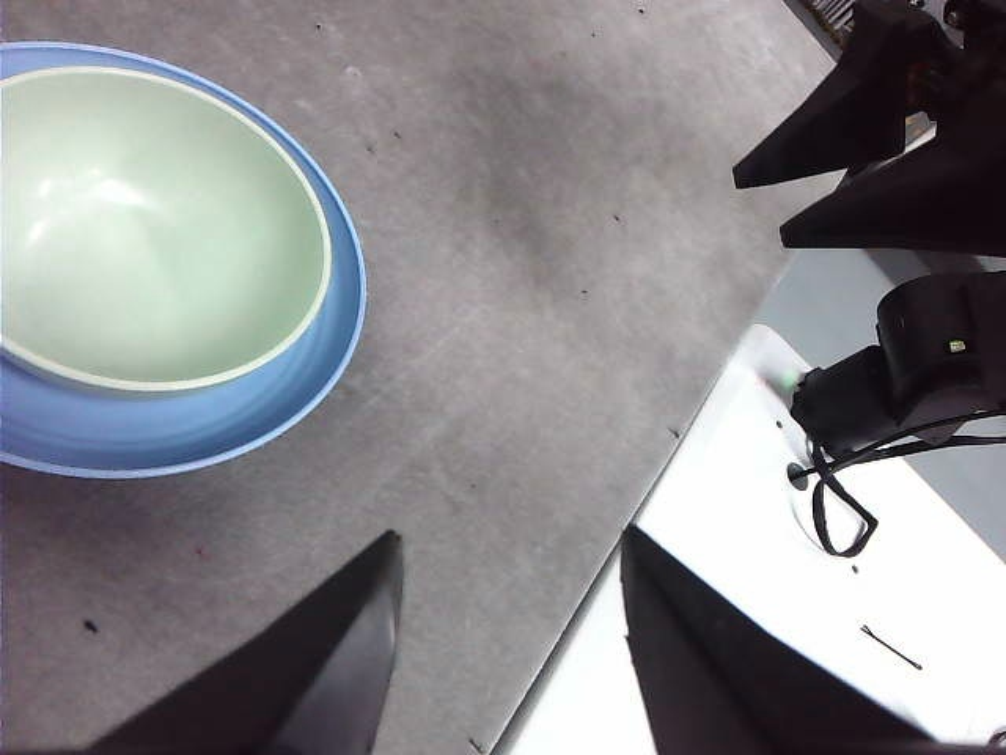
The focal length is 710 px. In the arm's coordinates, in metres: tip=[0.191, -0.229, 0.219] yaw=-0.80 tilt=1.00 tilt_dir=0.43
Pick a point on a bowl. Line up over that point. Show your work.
Bowl: pixel (150, 220)
Where the gripper would land: (281, 707)
Gap right in the image ≈ -0.090 m
Gap up in the image ≈ 0.170 m
Image right, in the arm's axes = (cos(yaw), sin(yaw)) = (cos(-0.80), sin(-0.80)) = (0.697, -0.717)
Image up, in the arm's axes = (-sin(yaw), cos(yaw)) = (0.717, 0.697)
Move = gap right × image right + gap up × image up = -0.090 × (0.697, -0.717) + 0.170 × (0.717, 0.697) = (0.059, 0.183) m
Goal = tip + move = (0.191, -0.229) + (0.059, 0.183) = (0.250, -0.046) m
Length of the move = √(0.059² + 0.183²) = 0.192 m
Lined up before the move (within 0.02 m)? 0.192 ≥ 0.02, so no
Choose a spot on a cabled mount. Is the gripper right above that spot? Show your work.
Cabled mount: pixel (912, 379)
Where the gripper would land: (281, 707)
Gap right in the image ≈ 0.310 m
Gap up in the image ≈ 0.178 m
Image right, in the arm's axes = (cos(yaw), sin(yaw)) = (cos(-0.80), sin(-0.80)) = (0.697, -0.717)
Image up, in the arm's axes = (-sin(yaw), cos(yaw)) = (0.717, 0.697)
Move = gap right × image right + gap up × image up = 0.310 × (0.697, -0.717) + 0.178 × (0.717, 0.697) = (0.344, -0.098) m
Goal = tip + move = (0.191, -0.229) + (0.344, -0.098) = (0.535, -0.327) m
Length of the move = √(0.344² + (-0.098)²) = 0.358 m
Lined up (within 0.02 m)? 0.358 ≥ 0.02, so no
